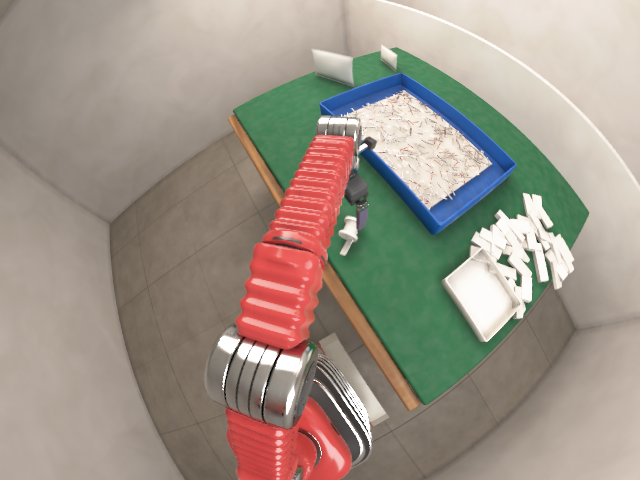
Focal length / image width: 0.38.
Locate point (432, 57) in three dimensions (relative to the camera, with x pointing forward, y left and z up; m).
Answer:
(1.265, -0.812, 1.317)

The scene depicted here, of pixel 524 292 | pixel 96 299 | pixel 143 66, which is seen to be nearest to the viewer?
pixel 524 292

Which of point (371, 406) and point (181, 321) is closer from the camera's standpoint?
point (371, 406)

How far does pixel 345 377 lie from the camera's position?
3.525 ft

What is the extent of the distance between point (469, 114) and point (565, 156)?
64.5 centimetres

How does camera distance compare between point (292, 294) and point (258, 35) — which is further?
point (258, 35)

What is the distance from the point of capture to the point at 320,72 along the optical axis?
1.201m

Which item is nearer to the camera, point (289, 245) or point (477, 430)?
point (289, 245)

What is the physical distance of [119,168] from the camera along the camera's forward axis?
5.666 feet

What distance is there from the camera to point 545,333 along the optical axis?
1.132 metres

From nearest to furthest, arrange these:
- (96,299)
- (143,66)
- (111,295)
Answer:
1. (143,66)
2. (96,299)
3. (111,295)

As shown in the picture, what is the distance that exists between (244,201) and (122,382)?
1863 millimetres

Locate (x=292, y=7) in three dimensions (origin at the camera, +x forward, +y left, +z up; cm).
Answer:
(139.1, 23.7, 200.2)

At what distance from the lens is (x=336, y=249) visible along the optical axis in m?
0.825

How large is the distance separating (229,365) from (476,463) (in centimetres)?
167.9

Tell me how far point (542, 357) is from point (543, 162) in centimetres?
135.3

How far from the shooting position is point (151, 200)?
207.4cm

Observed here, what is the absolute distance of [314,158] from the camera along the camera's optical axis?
33.5cm

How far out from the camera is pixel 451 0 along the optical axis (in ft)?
3.371

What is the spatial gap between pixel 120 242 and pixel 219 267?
140.0 cm

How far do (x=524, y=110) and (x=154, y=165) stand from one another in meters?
3.068

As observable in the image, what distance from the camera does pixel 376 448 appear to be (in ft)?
3.540

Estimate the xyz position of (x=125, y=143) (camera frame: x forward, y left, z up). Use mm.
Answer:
(1592, 1785, 886)
